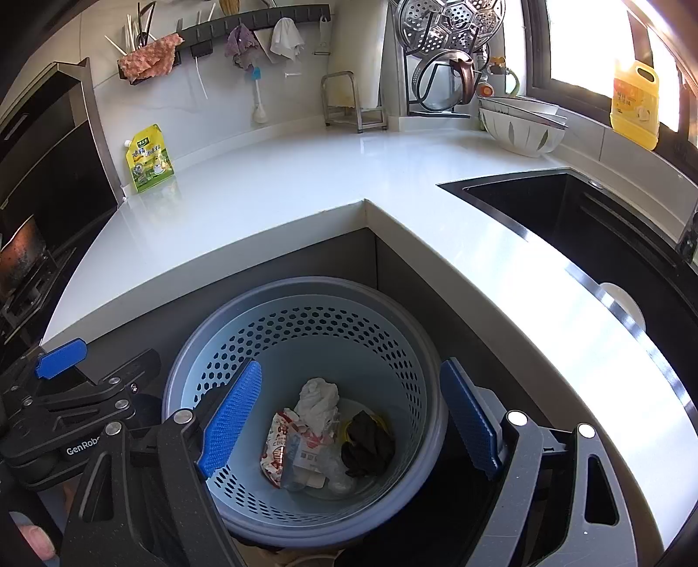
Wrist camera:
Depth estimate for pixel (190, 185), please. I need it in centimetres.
44.0 centimetres.

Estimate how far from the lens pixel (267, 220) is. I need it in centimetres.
26.6 centimetres.

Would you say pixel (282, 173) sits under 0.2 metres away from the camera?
No.

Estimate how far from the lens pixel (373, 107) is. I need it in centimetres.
48.7 centimetres.

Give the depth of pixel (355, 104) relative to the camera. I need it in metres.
0.507 metres.

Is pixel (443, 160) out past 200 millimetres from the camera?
Yes.

